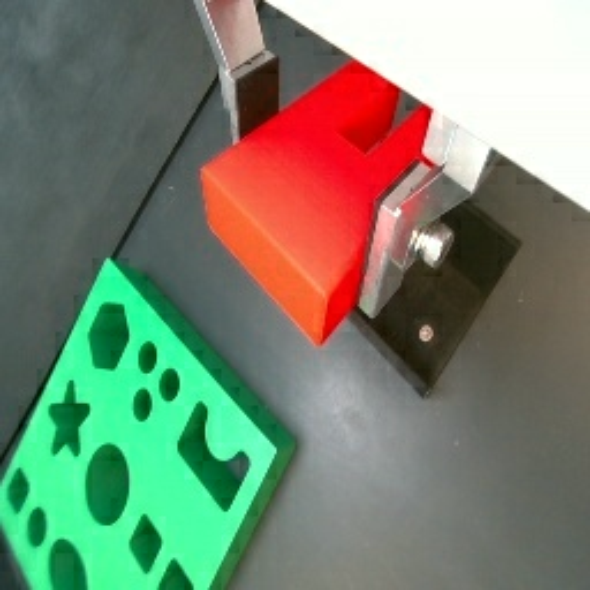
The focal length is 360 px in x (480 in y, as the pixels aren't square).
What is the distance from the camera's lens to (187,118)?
0.404 m

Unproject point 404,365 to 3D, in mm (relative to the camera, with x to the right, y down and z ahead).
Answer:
(77, 33, 237)

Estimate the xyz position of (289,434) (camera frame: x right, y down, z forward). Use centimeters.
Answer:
(0.1, 9.1, 32.0)

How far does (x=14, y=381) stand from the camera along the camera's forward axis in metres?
0.423

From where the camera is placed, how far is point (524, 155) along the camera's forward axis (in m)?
0.065

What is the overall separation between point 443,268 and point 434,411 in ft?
0.283

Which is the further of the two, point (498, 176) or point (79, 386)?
point (79, 386)

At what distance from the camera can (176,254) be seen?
1.295 feet

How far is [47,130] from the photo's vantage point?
0.367 m

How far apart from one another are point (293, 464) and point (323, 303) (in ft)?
0.743

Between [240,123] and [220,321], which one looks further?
[220,321]

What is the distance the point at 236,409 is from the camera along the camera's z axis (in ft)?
0.950

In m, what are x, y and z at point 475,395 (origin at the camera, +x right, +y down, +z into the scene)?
(0.145, 0.056, 0.276)

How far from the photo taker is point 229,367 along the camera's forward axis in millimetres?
350

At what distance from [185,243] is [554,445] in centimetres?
35.4

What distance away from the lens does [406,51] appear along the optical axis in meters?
0.073

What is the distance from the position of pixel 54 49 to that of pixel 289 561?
42.4 cm

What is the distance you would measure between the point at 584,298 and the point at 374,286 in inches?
8.99

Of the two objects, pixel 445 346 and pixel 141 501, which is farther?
pixel 141 501

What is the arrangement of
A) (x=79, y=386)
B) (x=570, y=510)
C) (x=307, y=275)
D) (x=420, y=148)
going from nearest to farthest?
(x=307, y=275)
(x=420, y=148)
(x=570, y=510)
(x=79, y=386)

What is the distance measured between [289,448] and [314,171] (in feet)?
0.681

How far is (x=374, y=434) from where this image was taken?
0.979ft

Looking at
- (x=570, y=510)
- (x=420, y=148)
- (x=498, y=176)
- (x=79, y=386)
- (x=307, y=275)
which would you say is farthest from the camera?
(x=79, y=386)
